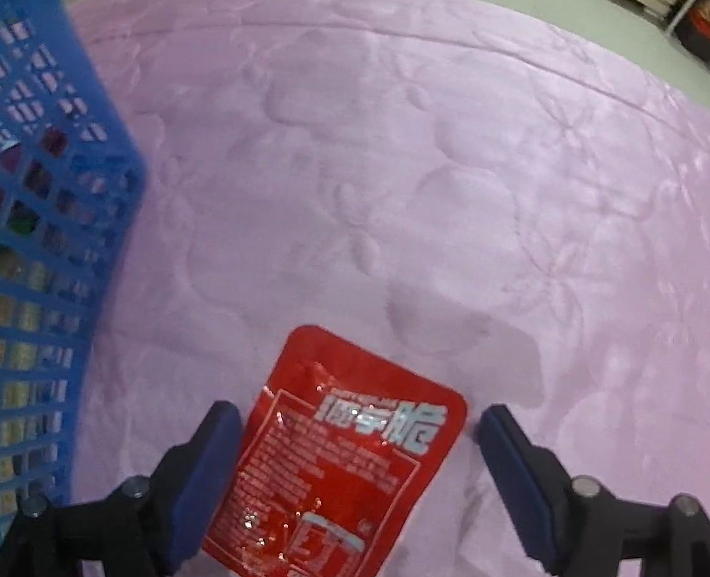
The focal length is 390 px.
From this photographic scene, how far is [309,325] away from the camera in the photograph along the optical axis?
11.2 centimetres

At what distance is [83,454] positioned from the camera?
0.102 metres

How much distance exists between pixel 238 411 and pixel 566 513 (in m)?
0.092

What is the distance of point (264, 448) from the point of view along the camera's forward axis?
0.331ft

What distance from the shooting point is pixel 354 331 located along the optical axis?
0.375 ft

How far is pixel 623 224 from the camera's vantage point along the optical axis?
0.126 meters

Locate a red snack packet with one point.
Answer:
(341, 479)

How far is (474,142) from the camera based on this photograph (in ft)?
0.434

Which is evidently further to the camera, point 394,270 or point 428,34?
point 428,34

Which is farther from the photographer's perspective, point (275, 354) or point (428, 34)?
point (428, 34)

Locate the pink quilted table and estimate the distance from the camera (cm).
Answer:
(487, 162), 13.0 cm

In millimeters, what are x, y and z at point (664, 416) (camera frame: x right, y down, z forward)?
(117, 47, 107)

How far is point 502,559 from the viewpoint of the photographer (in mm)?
96

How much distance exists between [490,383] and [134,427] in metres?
0.115

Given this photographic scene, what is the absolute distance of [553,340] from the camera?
0.114m

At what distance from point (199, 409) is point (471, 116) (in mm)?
141

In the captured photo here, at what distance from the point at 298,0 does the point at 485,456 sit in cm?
21.1

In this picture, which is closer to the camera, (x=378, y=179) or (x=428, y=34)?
(x=378, y=179)

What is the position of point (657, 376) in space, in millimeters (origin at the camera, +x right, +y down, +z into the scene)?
(114, 32, 111)
